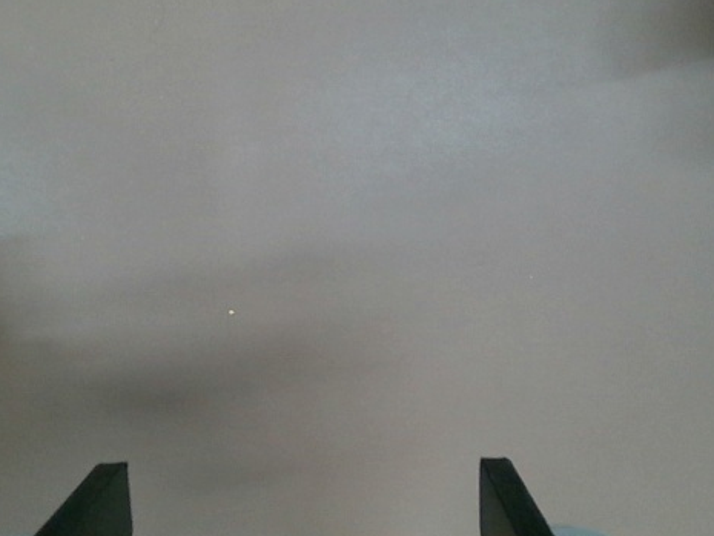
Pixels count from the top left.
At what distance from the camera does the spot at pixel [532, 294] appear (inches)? about 24.3 in
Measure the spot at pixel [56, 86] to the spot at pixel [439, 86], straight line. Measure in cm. about 38.3 cm
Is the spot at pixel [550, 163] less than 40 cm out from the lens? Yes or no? no
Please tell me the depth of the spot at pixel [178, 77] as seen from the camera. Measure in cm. about 58.0 cm
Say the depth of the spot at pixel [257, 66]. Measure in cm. about 57.8 cm
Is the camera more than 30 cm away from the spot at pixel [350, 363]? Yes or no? yes
